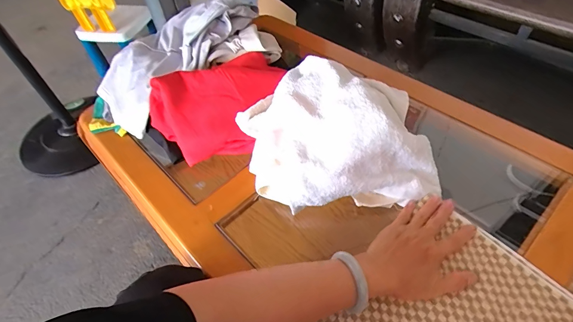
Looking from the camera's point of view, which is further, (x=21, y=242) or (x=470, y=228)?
(x=21, y=242)

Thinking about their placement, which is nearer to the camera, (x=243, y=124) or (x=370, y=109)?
(x=370, y=109)

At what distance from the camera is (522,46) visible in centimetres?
103.8

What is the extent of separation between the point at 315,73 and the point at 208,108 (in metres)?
0.197

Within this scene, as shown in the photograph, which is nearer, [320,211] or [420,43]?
[320,211]

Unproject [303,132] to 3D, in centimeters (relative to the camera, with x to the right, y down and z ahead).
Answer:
(2.6, -4.5, 52.6)

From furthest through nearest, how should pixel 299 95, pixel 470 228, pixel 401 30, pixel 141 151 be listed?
pixel 401 30, pixel 141 151, pixel 299 95, pixel 470 228

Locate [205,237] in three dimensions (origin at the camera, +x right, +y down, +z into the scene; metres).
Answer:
(-0.127, 0.120, 0.533)

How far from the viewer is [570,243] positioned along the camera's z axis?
1.532ft

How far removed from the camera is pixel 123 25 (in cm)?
154.7

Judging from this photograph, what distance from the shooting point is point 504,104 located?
1.221 m

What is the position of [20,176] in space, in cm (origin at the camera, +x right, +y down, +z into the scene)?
(-93.2, 5.3, 118.9)

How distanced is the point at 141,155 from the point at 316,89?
39.6cm

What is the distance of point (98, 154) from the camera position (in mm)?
728

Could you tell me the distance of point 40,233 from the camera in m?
1.050

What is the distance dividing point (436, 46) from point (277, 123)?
99.8 centimetres

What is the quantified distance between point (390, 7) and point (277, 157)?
0.925 meters

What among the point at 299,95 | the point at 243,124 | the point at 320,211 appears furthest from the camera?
the point at 320,211

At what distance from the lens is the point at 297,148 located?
52.2 centimetres

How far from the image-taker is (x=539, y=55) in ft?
3.357

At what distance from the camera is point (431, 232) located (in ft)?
1.525

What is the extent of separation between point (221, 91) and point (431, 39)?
3.240 ft

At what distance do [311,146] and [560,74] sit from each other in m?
1.016
